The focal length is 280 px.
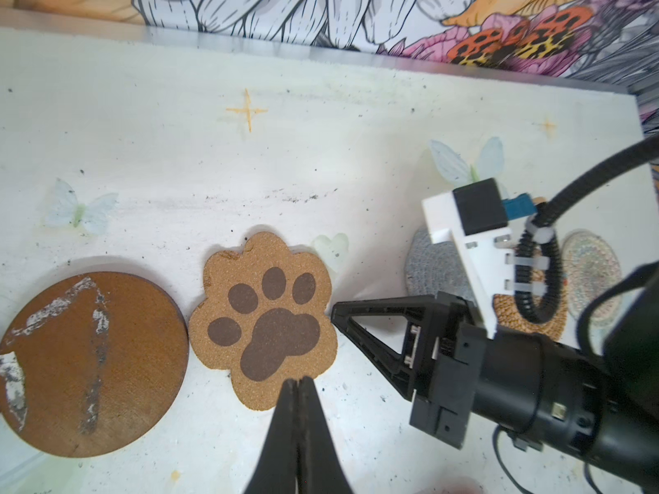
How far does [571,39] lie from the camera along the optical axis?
0.35 meters

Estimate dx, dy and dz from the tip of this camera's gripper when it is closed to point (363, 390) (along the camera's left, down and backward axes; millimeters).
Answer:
(-39, 69, -157)

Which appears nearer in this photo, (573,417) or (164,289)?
(573,417)

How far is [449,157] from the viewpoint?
0.31 meters

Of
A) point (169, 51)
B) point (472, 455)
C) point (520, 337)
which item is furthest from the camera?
point (472, 455)

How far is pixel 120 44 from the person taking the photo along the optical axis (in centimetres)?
19.8

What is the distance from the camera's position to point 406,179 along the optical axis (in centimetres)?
29.0

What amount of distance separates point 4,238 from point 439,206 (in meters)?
0.29

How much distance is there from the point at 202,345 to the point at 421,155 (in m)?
0.27

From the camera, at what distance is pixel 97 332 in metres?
0.17

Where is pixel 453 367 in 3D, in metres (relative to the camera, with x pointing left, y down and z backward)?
(-0.068, 0.062, -0.165)

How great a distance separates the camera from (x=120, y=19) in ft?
0.69

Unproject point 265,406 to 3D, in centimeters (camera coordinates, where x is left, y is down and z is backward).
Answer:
(5.0, 11.4, -21.3)

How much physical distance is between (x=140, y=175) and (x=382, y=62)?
0.874 ft

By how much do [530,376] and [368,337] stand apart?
10.0cm

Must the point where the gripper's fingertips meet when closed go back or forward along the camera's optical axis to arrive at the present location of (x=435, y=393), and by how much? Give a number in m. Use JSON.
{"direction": "forward", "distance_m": 0.072}

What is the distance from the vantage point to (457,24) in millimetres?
295

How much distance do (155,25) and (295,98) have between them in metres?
0.13

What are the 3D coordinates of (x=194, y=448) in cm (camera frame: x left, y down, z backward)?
(9.9, 13.7, -19.7)

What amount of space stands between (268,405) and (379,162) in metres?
0.23

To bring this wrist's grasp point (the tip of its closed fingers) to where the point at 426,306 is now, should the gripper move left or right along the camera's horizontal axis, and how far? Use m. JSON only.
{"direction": "right", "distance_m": 0.075}

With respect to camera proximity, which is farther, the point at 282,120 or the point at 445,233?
the point at 282,120

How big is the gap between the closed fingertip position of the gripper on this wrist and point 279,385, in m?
0.14

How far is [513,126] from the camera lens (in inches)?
14.07

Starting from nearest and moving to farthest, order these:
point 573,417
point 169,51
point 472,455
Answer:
1. point 573,417
2. point 169,51
3. point 472,455

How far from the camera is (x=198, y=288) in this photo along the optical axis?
20.6cm

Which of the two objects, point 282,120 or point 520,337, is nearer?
point 520,337
